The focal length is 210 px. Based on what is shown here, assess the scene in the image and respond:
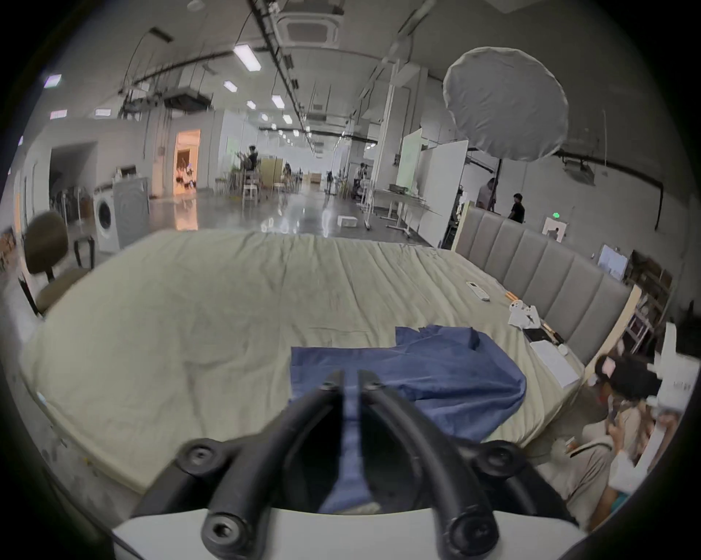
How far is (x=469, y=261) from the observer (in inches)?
47.09

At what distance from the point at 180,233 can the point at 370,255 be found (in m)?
1.038

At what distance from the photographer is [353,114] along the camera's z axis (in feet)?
19.499

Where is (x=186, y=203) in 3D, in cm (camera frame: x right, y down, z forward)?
(-410.0, -191.9, 388.6)

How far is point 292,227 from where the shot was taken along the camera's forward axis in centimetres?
311.3

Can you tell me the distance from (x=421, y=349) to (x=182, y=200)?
6.521m

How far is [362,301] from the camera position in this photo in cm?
60.7

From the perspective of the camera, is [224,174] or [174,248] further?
[224,174]

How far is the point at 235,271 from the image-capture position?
624 mm

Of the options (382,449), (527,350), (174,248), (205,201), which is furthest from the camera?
(205,201)

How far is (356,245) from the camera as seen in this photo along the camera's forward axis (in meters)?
1.078

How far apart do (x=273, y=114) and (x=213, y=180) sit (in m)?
3.158

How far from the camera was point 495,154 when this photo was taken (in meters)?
1.052

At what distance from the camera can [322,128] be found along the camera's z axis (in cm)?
621.4

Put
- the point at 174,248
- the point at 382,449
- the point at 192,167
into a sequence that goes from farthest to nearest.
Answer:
1. the point at 192,167
2. the point at 174,248
3. the point at 382,449

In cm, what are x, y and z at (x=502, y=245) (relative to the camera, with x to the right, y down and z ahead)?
(82.8, -19.6, 93.7)

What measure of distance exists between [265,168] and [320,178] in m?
1.830

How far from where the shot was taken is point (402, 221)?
4562 millimetres

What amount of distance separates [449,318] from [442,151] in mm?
3470

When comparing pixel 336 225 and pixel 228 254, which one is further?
pixel 336 225

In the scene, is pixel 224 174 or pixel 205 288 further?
pixel 224 174

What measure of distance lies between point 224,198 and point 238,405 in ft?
19.549

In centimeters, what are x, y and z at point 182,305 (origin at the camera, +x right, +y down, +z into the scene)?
(-43.7, 6.4, 42.3)
